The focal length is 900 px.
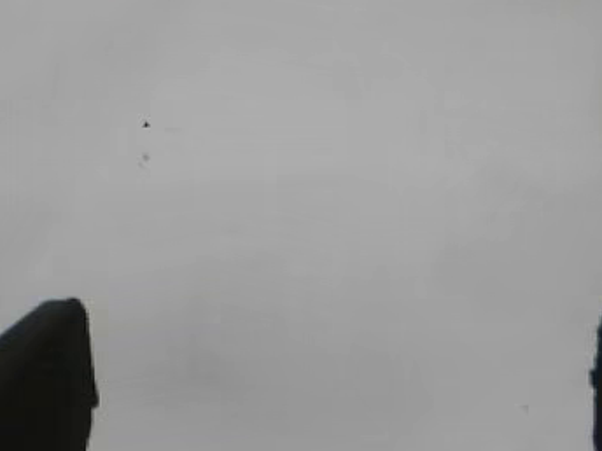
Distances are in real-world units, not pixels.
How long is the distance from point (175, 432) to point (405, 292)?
0.105m

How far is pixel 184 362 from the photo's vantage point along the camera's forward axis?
365mm

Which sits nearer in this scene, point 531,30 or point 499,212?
point 499,212

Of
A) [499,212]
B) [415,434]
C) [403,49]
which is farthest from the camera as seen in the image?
[403,49]

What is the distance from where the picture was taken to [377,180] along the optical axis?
401 millimetres

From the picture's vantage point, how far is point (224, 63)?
0.442m

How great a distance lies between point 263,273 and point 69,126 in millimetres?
124

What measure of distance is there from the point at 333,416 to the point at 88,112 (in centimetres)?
18.9

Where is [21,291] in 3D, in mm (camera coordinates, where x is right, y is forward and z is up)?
(-116, 387, -27)

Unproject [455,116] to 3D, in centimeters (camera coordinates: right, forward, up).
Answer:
(7.2, 41.6, 5.1)

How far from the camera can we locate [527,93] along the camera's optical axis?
16.55 inches

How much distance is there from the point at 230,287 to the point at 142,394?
0.178 feet

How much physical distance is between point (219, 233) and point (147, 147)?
2.33 inches

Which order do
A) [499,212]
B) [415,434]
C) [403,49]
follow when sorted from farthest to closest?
[403,49]
[499,212]
[415,434]

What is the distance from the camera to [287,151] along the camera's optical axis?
0.413 m

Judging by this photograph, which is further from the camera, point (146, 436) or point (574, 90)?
point (574, 90)

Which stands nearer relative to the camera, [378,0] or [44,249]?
[44,249]

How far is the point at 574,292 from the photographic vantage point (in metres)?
0.367

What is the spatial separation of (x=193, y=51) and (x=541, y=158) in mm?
178

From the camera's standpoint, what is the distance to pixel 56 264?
39.2 centimetres

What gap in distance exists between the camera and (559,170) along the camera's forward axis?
39.7 cm

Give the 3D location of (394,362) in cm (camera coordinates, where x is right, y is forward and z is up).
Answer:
(3.7, 35.8, -5.4)

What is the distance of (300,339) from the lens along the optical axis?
366mm
